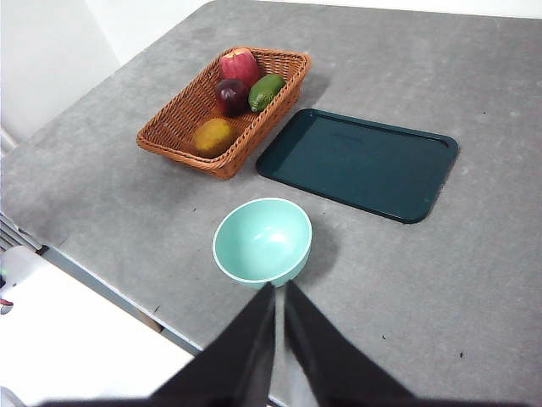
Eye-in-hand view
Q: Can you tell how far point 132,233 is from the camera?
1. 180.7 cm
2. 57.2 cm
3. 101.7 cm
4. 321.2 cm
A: 2
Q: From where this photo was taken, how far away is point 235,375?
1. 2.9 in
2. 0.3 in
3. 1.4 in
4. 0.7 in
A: 1
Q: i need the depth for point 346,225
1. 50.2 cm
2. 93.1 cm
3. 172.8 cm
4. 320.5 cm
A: 1
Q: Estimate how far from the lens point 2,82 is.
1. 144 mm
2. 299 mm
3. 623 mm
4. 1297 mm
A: 4
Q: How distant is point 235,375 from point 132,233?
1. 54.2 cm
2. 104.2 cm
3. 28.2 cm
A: 1
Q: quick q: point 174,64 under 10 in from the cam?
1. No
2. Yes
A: 1
